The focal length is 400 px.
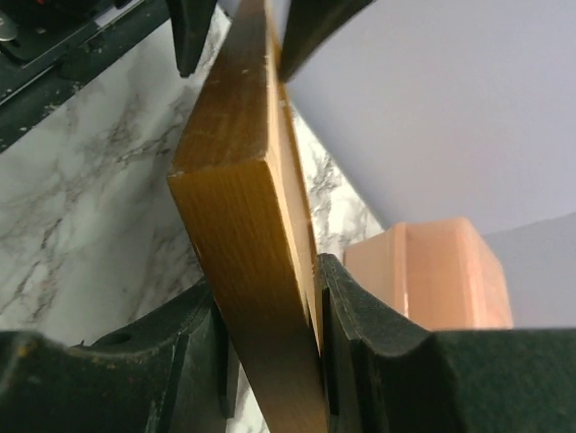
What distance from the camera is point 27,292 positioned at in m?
0.31

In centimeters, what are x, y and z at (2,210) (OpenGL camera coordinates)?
(-22.4, 0.4, -31.5)

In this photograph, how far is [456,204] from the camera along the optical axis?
827 millimetres

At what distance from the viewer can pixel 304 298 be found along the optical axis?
0.321 feet

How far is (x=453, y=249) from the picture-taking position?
0.55 m

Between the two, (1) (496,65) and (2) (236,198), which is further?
(1) (496,65)

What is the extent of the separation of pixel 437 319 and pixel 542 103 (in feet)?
1.32

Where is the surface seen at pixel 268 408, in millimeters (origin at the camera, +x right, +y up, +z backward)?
(-6, -57, -118)

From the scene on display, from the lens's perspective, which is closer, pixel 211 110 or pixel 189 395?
pixel 189 395

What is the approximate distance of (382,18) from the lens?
0.60 metres

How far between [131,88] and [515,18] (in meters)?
0.53

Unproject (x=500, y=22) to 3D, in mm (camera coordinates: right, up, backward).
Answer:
(309, 282, -564)

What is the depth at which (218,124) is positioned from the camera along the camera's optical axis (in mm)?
91

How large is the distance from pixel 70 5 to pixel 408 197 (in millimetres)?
678

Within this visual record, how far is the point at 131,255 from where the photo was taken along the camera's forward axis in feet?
1.28

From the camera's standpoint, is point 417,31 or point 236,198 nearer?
point 236,198

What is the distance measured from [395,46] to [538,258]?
19.12 inches

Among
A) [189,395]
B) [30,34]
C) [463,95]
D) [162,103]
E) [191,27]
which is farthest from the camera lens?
[463,95]

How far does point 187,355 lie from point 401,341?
0.121 feet

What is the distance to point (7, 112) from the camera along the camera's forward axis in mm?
339

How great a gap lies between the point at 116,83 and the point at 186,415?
43.2 centimetres

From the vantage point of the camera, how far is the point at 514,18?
55.7cm

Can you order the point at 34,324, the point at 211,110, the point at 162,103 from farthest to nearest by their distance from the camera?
the point at 162,103
the point at 34,324
the point at 211,110
